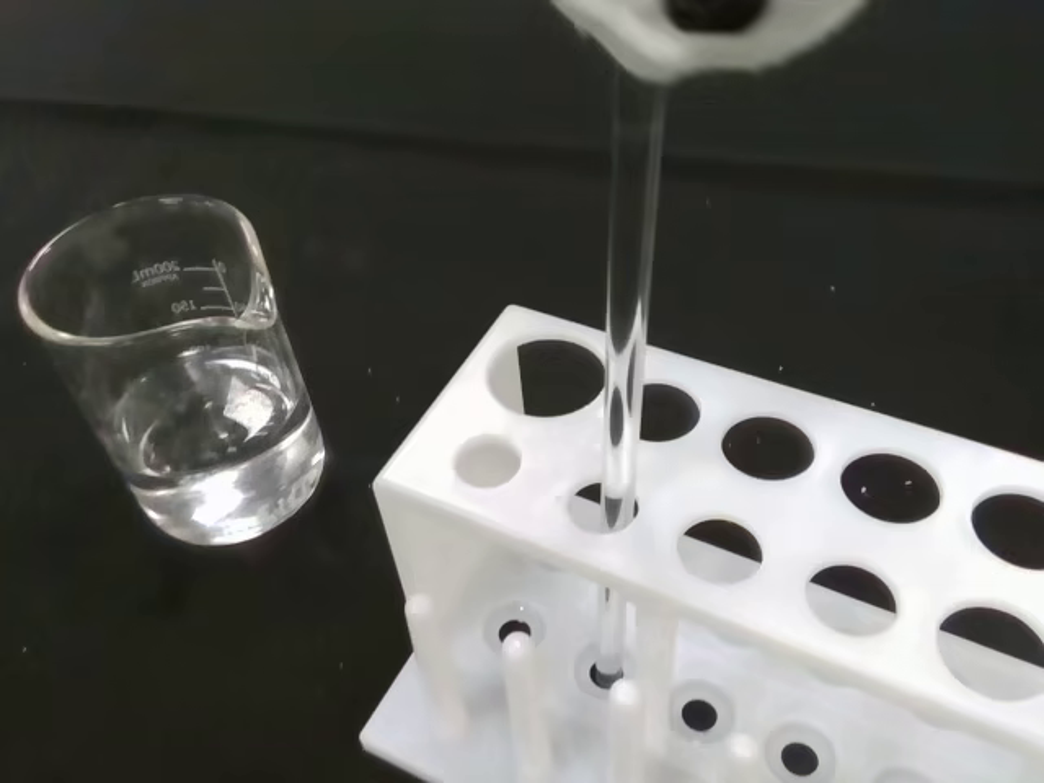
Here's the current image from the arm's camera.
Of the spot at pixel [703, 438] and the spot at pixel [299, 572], the spot at pixel [299, 572] is lower.
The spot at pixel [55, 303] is 0.088 m above the tabletop.
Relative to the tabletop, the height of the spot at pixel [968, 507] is 0.089 m.
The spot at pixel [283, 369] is 0.058 m above the tabletop.
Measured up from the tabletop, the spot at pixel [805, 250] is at 0.000 m.
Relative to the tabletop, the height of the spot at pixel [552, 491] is 0.091 m.
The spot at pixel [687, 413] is 0.082 m above the tabletop.
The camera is 0.278 m above the tabletop.
